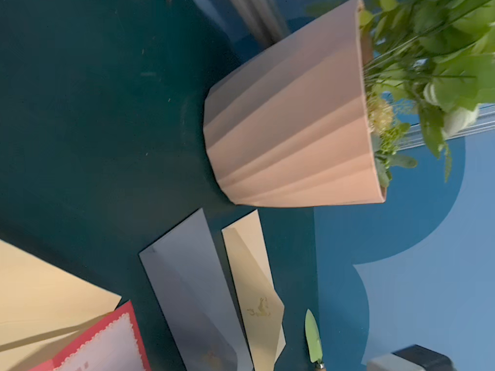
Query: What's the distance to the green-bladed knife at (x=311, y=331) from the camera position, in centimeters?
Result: Roughly 65.1 cm.
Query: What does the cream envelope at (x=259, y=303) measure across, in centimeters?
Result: Roughly 5.0 cm.
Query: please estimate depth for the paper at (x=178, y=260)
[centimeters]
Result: Roughly 32.7 cm.
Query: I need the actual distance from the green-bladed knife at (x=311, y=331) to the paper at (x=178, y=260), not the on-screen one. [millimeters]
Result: Roughly 416 mm.
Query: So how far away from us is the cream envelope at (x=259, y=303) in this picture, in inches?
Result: Roughly 16.7 in.
